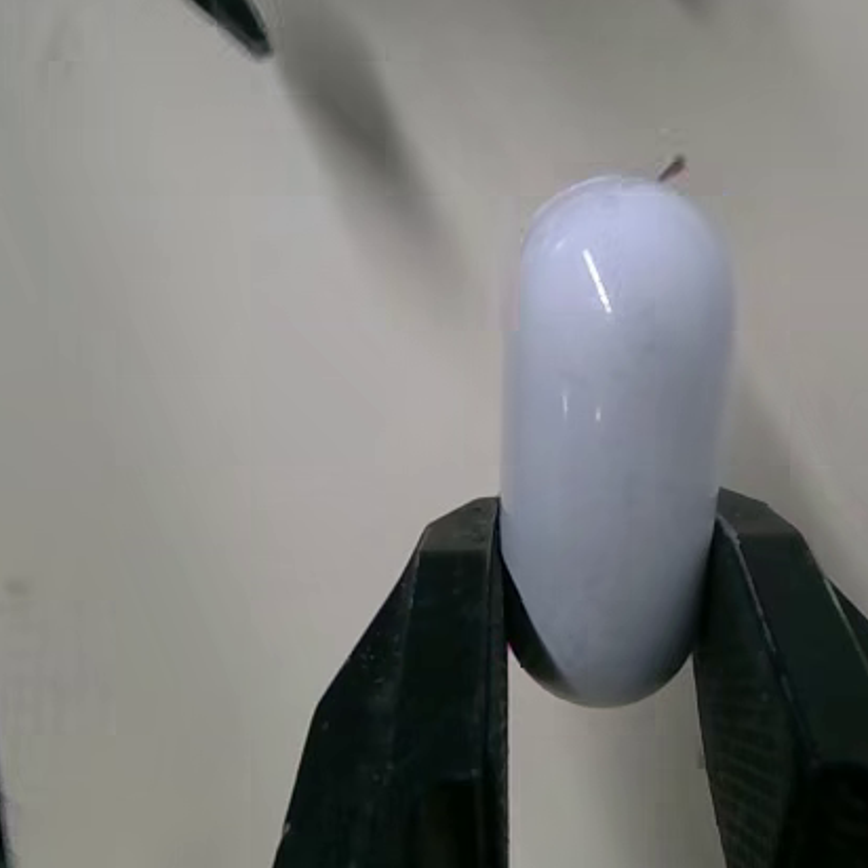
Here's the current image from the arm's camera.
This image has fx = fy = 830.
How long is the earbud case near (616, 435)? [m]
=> approx. 0.049 meters
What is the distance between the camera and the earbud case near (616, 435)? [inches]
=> approx. 2.8 inches
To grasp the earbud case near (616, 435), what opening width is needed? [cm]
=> approx. 1.9 centimeters
